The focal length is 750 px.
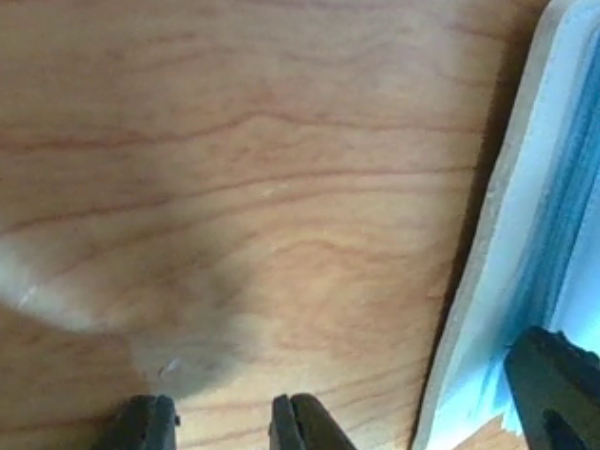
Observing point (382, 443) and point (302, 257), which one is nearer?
point (302, 257)

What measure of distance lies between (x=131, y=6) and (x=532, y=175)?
0.089 meters

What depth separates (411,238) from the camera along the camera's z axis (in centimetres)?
12.6

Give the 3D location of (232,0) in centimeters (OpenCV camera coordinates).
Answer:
(-0.7, -2.3, 7.5)

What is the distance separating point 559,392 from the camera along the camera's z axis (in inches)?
5.74

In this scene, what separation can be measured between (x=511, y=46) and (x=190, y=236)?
0.065 metres

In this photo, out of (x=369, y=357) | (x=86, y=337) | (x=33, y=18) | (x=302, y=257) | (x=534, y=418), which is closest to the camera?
(x=33, y=18)

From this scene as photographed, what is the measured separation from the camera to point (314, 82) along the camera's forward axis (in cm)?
9.0

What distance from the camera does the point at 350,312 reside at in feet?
0.402

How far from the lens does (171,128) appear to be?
77mm

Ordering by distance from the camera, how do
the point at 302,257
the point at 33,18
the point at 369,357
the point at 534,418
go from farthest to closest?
the point at 534,418
the point at 369,357
the point at 302,257
the point at 33,18

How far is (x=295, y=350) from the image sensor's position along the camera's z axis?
115 mm

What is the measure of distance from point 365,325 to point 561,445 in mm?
51

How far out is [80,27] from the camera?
0.209ft

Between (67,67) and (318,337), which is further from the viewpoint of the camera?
(318,337)

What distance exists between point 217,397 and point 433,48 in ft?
0.189

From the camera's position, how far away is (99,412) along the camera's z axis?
0.292 feet

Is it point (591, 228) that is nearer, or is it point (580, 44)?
point (580, 44)

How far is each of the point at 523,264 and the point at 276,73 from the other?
8.4cm

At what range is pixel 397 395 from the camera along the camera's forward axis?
15.1cm

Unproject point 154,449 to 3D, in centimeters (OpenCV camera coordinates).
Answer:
(-1.6, 2.4, 8.1)

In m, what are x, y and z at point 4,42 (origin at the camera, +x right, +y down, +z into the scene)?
(-0.025, -0.015, 0.059)
